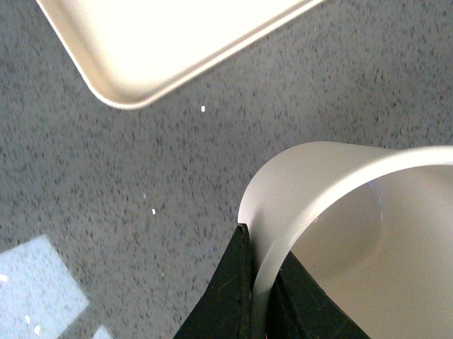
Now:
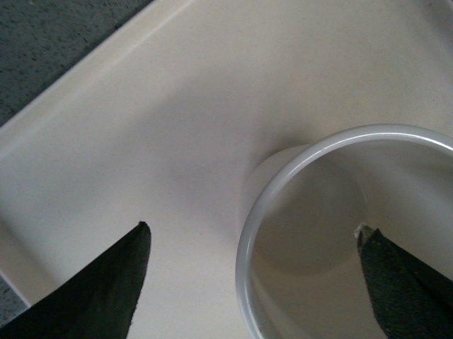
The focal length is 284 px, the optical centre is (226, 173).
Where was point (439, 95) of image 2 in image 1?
out of view
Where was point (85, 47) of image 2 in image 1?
out of view
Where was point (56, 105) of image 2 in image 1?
out of view
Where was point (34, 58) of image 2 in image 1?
out of view
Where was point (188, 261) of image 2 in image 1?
out of view
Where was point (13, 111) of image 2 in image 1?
out of view
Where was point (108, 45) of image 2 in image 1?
out of view
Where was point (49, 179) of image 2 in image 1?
out of view
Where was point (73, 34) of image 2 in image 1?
out of view
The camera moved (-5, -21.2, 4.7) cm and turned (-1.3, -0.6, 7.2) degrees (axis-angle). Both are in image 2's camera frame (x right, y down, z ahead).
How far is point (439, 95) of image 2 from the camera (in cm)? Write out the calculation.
In image 1: out of view, so can't triangulate
Depth by eye ≈ 17.5 cm
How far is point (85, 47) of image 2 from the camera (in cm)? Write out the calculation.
In image 1: out of view, so can't triangulate
Depth by eye ≈ 17.3 cm
